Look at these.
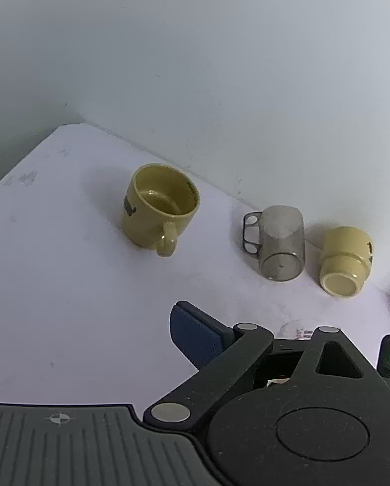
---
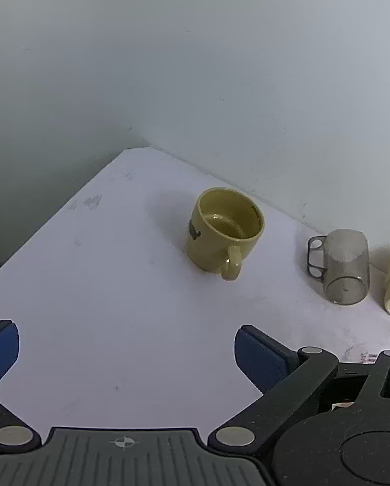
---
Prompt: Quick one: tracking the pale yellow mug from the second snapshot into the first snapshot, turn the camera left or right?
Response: Left.

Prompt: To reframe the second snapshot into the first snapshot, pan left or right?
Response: Right.

